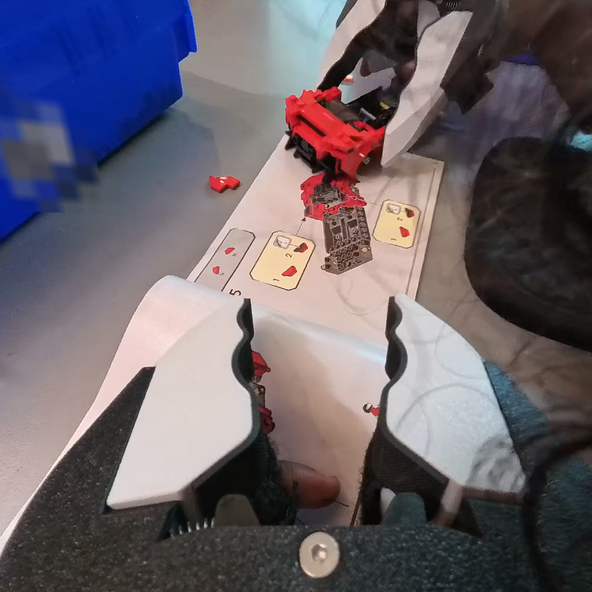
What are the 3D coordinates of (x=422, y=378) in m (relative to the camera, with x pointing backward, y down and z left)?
(-0.082, 0.021, -0.033)

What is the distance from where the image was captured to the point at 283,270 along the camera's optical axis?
0.20m

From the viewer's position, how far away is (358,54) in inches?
10.29

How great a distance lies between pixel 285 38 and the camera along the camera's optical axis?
386 millimetres

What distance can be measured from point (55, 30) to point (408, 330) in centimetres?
22.7

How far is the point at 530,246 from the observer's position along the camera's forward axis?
0.20m

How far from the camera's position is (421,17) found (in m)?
0.24

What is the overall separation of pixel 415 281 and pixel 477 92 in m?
0.14

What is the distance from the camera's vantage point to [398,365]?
0.304 feet

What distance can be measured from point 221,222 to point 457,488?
0.667ft

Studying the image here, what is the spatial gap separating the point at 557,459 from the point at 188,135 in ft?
0.98

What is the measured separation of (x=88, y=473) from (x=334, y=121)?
237mm

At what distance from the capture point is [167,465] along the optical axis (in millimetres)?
67

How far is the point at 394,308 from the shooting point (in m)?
0.12

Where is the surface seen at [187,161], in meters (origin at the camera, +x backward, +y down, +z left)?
(-0.261, -0.096, 0.077)

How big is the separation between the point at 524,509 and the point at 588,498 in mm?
12

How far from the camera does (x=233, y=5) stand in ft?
1.40

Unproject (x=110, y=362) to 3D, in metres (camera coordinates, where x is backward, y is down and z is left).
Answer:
(-0.170, 0.033, 0.090)
